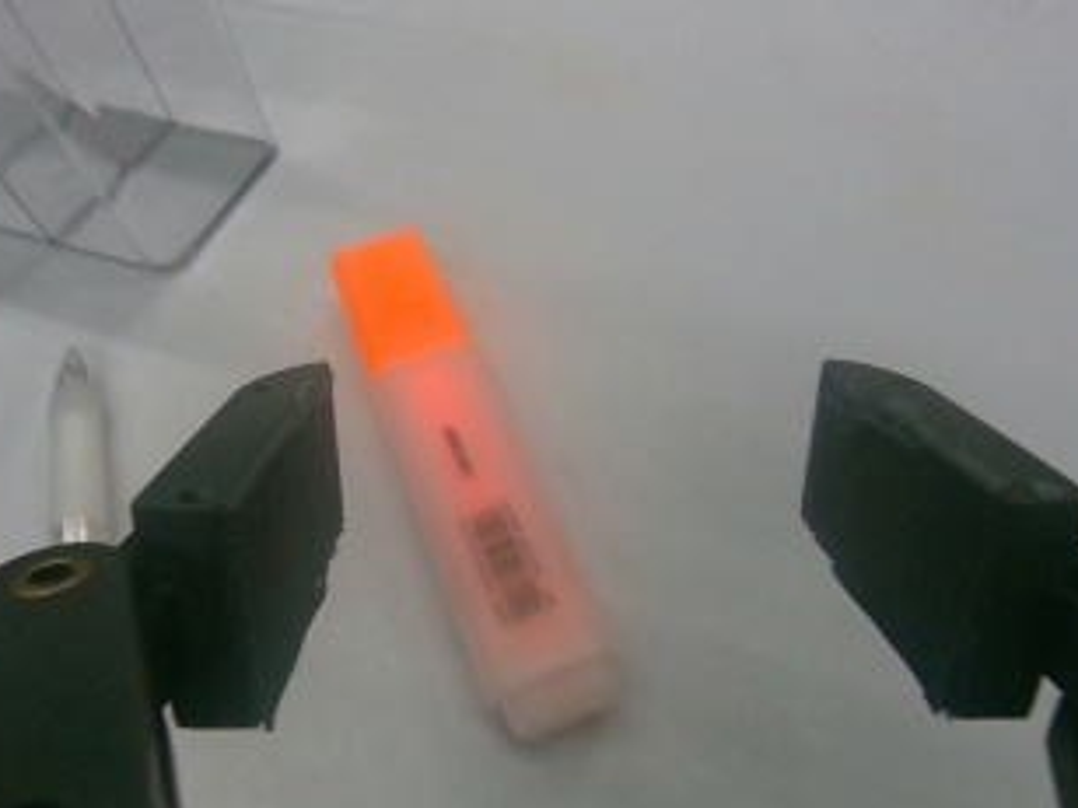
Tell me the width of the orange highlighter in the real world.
2.3 centimeters.
